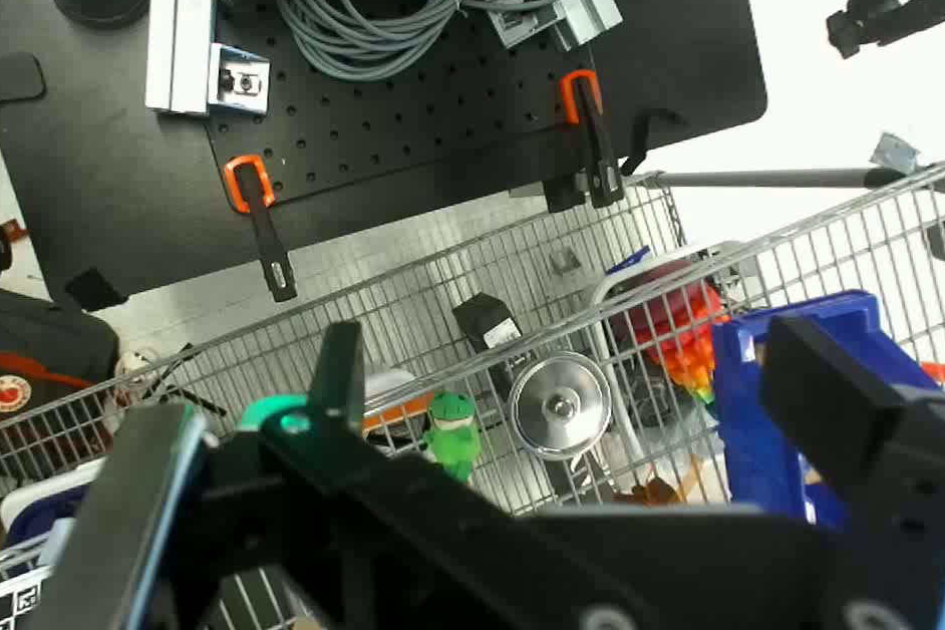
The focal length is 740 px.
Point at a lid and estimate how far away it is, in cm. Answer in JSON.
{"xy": [561, 395], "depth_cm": 67.8}
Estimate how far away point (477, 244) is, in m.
1.34
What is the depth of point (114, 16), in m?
0.53
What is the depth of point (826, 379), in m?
0.14
